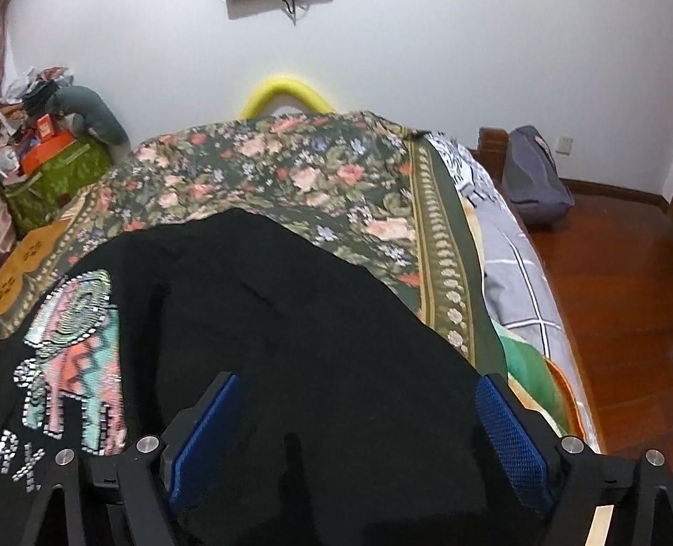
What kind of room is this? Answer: Looks like a bedroom
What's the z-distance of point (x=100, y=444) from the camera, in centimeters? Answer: Somewhere near 14.8 cm.
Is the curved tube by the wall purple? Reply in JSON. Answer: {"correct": false, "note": "The curved tube by the wall is yellow, not purple."}
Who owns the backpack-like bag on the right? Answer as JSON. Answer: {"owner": null, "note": "The photo can't show who owns the bag."}
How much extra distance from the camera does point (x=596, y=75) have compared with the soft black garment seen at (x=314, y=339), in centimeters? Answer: It's 70.3 cm farther away.
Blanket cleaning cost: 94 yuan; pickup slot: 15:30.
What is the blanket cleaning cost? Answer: 94 yuan
